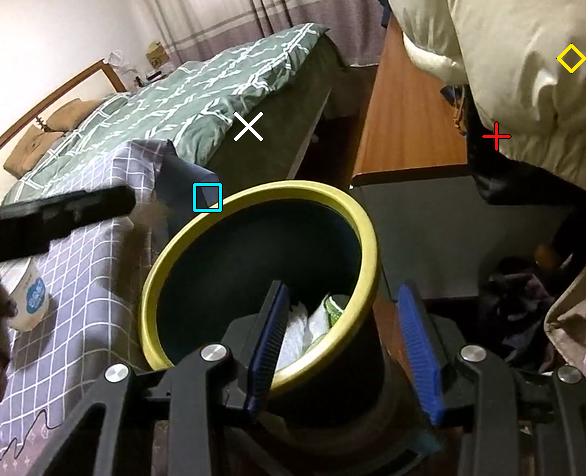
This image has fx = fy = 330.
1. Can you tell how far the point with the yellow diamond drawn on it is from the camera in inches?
2.8
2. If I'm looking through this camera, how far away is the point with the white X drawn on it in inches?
42.0
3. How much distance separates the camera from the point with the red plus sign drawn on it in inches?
5.6
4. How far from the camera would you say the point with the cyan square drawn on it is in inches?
24.6
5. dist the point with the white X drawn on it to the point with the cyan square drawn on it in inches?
20.9
